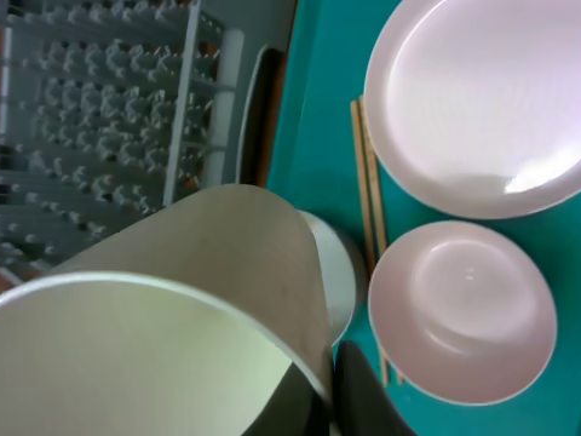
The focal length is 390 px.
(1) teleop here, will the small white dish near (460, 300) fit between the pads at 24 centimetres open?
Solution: yes
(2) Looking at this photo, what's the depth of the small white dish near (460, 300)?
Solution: The camera depth at the small white dish near (460, 300) is 28.7 centimetres.
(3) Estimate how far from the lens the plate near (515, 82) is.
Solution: From the viewpoint of this photo, the plate near (515, 82) is 27.2 centimetres away.
